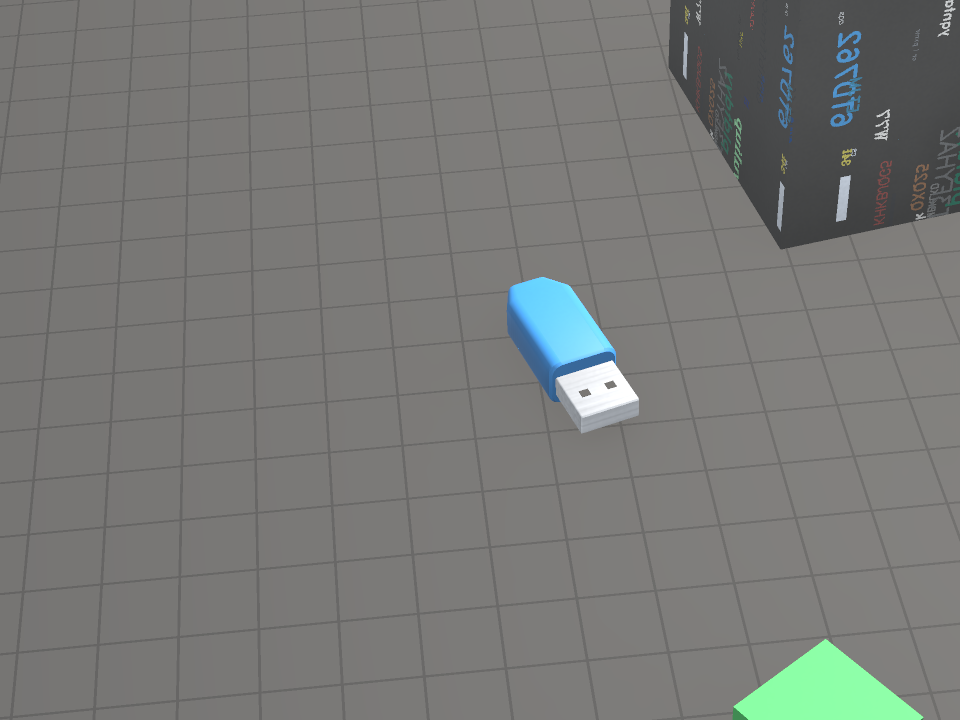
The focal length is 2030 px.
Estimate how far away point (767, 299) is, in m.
0.410
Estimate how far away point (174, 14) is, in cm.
49.6
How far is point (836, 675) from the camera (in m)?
0.314
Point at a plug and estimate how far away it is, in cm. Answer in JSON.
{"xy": [569, 353], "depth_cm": 38.5}
